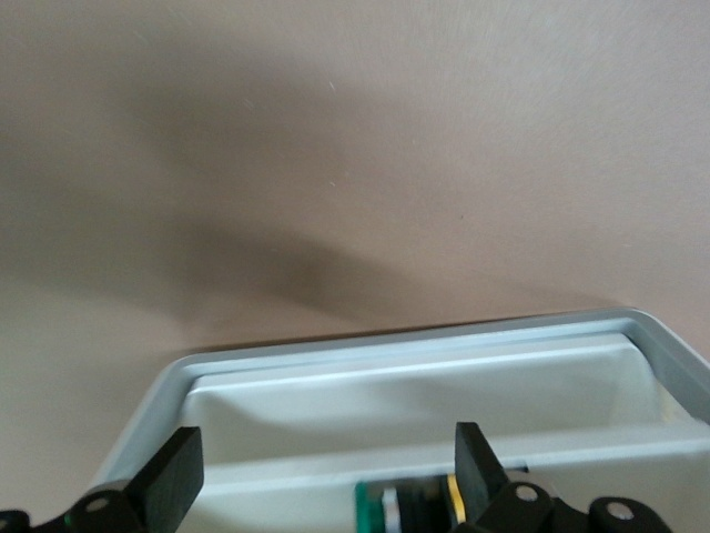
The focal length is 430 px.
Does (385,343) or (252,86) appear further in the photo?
(385,343)

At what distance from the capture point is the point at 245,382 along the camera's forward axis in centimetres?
24.9

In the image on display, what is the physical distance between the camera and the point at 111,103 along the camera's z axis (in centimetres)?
20.1

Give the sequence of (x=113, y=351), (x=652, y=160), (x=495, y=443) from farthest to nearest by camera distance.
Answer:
(x=113, y=351), (x=652, y=160), (x=495, y=443)

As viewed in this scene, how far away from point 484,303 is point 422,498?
0.112 metres

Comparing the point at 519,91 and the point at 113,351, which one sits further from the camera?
the point at 113,351

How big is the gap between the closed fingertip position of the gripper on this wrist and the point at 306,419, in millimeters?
93

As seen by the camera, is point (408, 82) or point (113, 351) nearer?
point (408, 82)

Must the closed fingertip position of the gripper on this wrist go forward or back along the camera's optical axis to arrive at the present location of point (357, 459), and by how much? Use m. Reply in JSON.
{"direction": "forward", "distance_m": 0.021}

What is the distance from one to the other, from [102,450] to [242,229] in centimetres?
22.3

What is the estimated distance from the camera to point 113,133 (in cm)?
20.8

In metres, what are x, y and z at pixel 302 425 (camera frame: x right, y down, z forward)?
(-0.033, 0.091, 0.253)

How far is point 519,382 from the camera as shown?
242 millimetres

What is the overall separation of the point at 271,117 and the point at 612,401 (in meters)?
0.238

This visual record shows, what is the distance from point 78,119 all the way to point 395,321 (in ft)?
0.640

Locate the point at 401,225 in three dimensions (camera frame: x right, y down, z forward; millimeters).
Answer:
(23, -24, 228)

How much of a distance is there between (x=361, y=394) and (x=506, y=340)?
0.088 meters

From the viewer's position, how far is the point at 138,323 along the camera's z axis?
26.3 centimetres

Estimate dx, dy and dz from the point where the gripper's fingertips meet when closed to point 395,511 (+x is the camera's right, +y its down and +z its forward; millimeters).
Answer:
(26, 40, 18)

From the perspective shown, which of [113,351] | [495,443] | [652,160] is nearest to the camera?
[495,443]

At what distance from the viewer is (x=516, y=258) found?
23.5 cm

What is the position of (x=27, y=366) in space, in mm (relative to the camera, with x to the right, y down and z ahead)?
(-219, 63, 282)

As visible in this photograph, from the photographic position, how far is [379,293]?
0.249 meters

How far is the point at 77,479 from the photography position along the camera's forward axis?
33.8cm

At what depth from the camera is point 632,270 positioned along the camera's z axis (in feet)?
0.778

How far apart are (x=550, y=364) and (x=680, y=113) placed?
0.137m

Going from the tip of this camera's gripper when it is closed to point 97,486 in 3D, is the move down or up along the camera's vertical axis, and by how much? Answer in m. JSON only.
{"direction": "down", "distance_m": 0.030}
